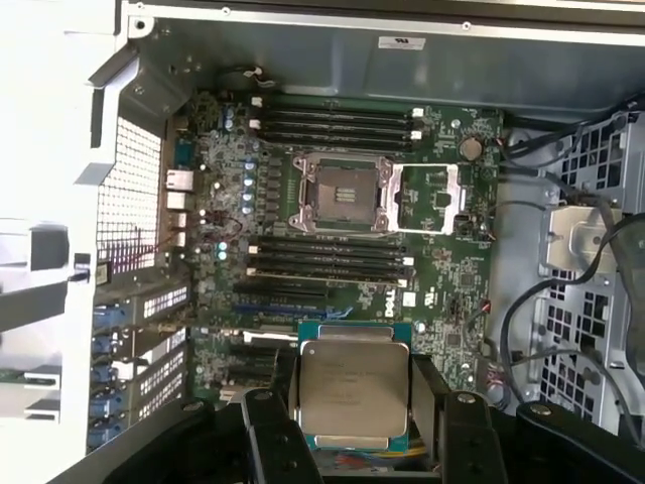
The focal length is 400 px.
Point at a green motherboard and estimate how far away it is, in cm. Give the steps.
Location: (344, 209)
Edges: (191, 244), (490, 255)
Span in the image = √((490 − 191)² + (255 − 244)²) = 299 px
Real span ≈ 28.7 cm
Distance = focal length × real span ÷ span in the image = 400 × 28.7 ÷ 299 = 38.4 cm
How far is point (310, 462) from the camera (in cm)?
8.1
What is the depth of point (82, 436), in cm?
24.1
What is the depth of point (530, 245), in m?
0.395
